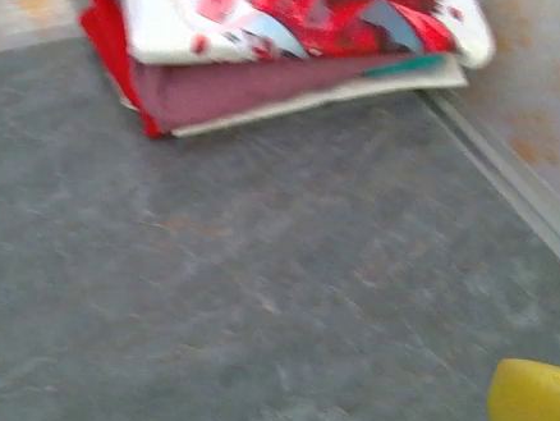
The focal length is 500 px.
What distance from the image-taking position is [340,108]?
1.273 ft

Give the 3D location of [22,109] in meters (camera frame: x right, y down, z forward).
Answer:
(-0.207, -0.081, 0.382)

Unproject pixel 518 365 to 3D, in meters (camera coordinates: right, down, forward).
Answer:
(0.041, 0.027, 0.090)

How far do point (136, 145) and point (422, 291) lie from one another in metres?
0.217

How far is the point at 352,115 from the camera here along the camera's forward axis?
15.04 inches

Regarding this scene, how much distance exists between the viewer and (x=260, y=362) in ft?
0.825

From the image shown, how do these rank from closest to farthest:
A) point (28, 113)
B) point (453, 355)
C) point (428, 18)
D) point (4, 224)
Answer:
point (453, 355), point (4, 224), point (428, 18), point (28, 113)

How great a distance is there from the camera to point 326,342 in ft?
0.854

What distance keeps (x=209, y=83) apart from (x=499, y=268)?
0.213 meters

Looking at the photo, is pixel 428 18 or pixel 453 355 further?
pixel 428 18

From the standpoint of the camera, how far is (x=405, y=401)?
242mm

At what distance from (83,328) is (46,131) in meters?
0.178

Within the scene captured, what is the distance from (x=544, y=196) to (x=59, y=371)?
317 mm

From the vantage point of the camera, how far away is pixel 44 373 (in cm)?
24.3

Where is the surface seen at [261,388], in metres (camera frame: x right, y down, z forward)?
(-0.009, 0.086, 0.243)

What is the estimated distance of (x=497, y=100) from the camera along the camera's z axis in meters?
0.437

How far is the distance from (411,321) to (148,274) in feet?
0.478

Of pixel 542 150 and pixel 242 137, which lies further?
pixel 542 150

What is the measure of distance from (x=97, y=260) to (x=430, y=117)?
259 millimetres

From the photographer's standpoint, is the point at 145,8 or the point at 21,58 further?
the point at 21,58

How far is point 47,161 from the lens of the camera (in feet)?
1.126

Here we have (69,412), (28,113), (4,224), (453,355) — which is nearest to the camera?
(69,412)

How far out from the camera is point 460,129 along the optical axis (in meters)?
0.384
